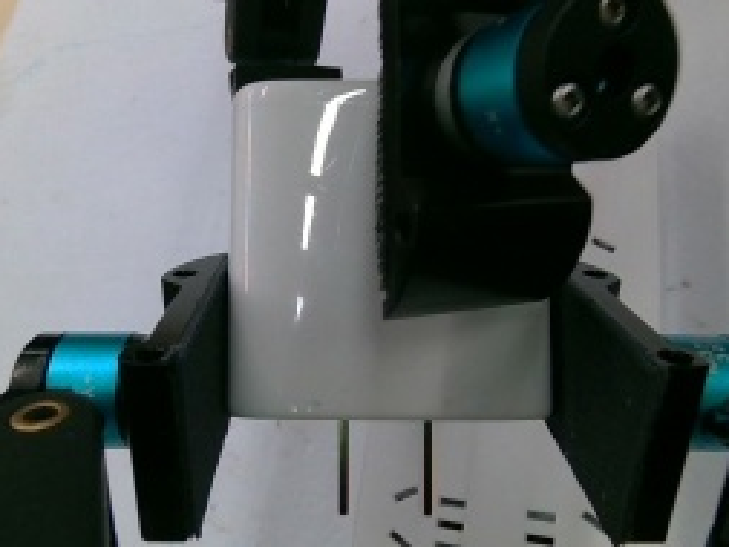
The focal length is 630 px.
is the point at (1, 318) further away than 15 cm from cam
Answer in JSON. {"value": true}
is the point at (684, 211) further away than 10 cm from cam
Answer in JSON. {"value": true}
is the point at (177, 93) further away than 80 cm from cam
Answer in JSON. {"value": false}
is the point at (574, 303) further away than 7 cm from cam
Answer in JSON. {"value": true}
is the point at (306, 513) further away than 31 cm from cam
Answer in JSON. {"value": false}
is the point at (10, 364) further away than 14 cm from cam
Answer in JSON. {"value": true}
